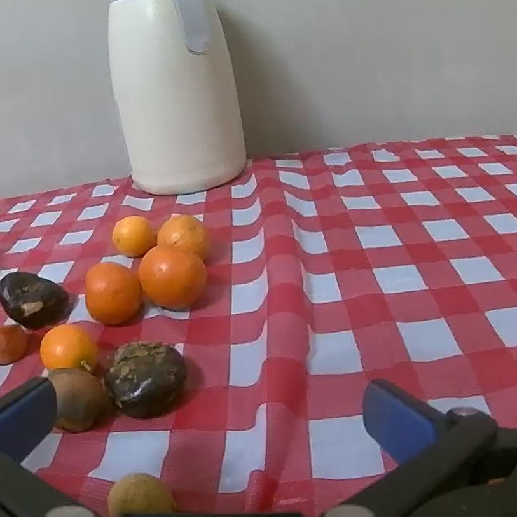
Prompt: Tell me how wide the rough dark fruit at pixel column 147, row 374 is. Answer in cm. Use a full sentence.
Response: To fit around the rough dark fruit at pixel column 147, row 374, the fingers should spread 3.6 centimeters.

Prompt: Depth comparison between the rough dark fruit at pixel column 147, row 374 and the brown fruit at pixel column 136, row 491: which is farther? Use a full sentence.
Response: Looking at the rough dark fruit at pixel column 147, row 374 and the brown fruit at pixel column 136, row 491, the one further back is the rough dark fruit.

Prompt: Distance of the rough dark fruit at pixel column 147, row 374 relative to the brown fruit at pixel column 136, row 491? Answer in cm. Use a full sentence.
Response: The Euclidean distance from the brown fruit at pixel column 136, row 491 to the rough dark fruit at pixel column 147, row 374 measures 7.0 centimeters.

